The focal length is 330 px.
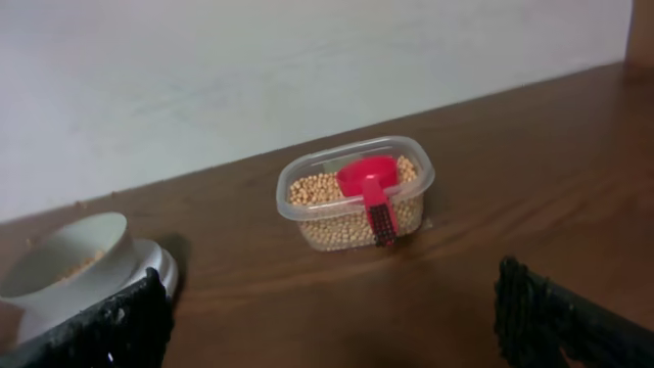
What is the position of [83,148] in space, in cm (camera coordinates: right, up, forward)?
(-43.3, 6.1, 59.2)

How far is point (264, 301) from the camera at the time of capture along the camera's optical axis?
0.323 metres

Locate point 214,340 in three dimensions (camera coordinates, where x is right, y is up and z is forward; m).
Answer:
(-0.099, -0.143, 0.298)

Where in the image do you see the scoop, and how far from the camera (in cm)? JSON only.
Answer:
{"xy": [365, 179], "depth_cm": 32.8}

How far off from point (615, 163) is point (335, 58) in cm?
39.8

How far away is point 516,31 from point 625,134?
0.248 m

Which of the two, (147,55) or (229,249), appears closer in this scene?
(229,249)

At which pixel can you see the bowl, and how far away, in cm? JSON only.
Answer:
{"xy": [71, 260], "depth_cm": 36.9}

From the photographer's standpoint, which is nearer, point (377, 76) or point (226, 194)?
point (226, 194)

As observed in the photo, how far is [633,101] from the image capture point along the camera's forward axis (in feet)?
1.495

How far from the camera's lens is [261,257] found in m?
0.380

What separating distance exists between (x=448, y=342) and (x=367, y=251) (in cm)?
12.0

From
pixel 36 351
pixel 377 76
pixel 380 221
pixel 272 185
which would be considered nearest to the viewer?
pixel 36 351

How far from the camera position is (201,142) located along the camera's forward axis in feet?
1.980

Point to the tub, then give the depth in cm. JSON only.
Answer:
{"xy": [352, 199], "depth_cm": 30.1}

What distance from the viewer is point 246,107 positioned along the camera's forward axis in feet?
1.895

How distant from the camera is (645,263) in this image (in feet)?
0.840

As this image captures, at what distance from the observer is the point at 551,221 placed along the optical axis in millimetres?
314

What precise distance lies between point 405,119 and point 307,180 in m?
0.290

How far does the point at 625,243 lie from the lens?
0.274m
